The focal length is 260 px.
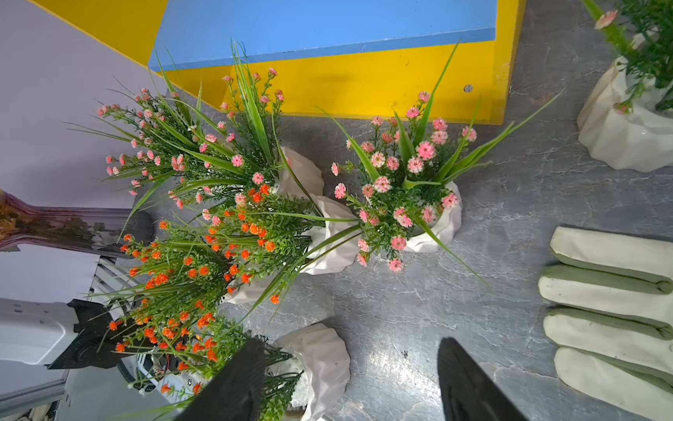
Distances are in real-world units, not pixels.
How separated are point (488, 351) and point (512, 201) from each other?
147 mm

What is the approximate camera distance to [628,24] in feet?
0.534

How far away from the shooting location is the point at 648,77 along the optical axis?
16.7 centimetres

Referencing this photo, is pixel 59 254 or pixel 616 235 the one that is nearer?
pixel 616 235

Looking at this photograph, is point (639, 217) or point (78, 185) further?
point (78, 185)

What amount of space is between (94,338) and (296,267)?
1.211ft

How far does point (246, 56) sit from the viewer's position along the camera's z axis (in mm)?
297

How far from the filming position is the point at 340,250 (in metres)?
0.306

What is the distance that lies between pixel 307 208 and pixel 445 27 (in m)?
0.190

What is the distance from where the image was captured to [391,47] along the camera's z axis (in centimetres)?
21.4

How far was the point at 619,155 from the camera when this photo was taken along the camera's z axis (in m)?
0.213

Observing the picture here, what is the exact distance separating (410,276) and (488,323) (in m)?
0.089

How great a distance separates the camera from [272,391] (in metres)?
0.259

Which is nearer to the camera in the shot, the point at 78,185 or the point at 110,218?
the point at 110,218

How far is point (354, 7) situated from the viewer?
0.230m

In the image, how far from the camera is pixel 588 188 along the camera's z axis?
0.792 ft

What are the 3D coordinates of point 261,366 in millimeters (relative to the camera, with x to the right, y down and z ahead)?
(-27, 54, 100)

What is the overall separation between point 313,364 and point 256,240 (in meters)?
0.138

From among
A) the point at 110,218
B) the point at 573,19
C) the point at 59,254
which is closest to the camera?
the point at 573,19

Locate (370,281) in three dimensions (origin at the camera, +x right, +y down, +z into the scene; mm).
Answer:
(44, 84, 335)

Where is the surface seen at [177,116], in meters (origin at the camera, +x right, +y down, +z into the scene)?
(-0.225, -0.126, 0.383)

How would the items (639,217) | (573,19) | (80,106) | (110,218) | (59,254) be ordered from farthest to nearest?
(59,254), (80,106), (110,218), (573,19), (639,217)

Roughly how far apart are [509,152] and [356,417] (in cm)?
33.6
